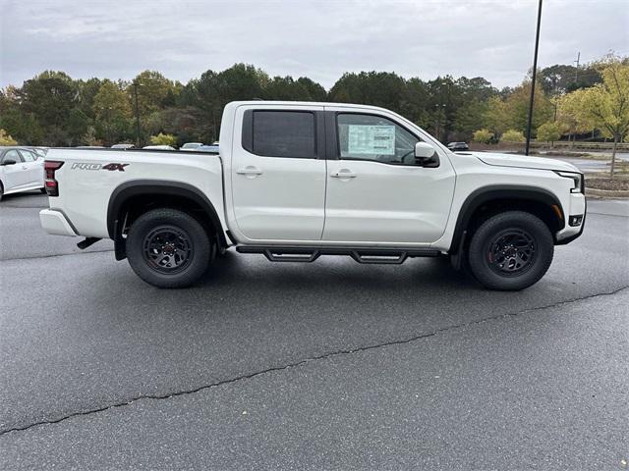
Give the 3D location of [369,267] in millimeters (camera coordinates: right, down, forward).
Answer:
(726, 425, 5895)

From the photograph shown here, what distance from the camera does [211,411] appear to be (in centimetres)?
274

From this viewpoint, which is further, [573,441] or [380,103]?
[380,103]

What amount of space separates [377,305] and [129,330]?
92.9 inches

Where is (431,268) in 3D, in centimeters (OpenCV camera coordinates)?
(156, 44, 589)

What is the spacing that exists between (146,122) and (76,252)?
66860mm

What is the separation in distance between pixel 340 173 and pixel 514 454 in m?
2.94

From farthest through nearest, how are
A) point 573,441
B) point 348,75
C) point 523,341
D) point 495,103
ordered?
point 348,75 → point 495,103 → point 523,341 → point 573,441

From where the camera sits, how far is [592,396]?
294cm

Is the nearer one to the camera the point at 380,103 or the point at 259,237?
the point at 259,237

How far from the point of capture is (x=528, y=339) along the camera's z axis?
3.80m

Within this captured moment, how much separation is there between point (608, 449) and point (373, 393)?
1334 mm

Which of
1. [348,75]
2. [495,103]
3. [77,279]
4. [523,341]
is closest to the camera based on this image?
[523,341]

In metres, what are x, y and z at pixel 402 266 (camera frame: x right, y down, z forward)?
(1.19, 0.42, 5.97)

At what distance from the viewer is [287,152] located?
15.3ft

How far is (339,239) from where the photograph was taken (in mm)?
4738

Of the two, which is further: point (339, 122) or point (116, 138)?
point (116, 138)

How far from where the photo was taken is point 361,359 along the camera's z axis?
11.2 ft

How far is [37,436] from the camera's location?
2.48m

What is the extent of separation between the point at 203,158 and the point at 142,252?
4.02ft

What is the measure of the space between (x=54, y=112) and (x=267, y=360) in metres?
78.9

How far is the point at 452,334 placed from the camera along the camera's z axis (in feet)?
12.7

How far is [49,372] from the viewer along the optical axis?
3.16m
